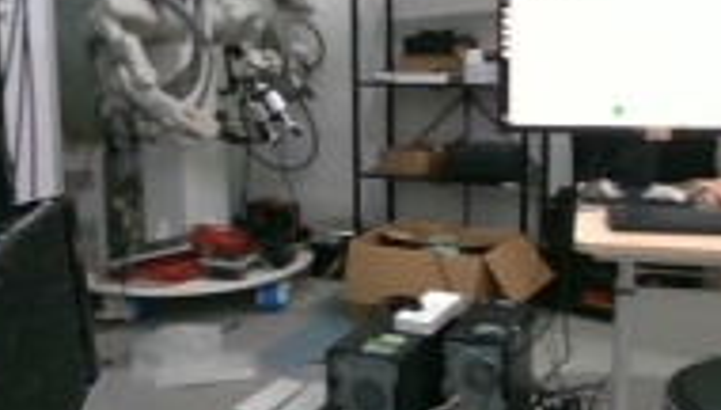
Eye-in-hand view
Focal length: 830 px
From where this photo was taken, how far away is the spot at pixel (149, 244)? 303.2 centimetres
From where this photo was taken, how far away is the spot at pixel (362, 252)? 264.3 centimetres
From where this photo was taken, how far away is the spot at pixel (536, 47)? 175.1 centimetres
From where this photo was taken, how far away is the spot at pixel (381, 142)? 345.5 centimetres
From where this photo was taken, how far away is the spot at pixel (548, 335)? 269.3 centimetres
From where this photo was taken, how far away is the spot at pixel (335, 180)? 351.7 centimetres
